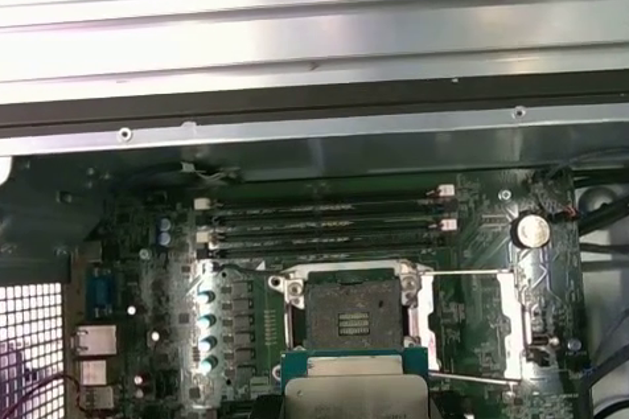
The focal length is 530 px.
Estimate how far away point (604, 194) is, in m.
0.340
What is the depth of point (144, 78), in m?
0.363
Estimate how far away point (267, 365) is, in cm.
32.2
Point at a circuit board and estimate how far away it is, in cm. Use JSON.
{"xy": [185, 276], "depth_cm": 32.8}
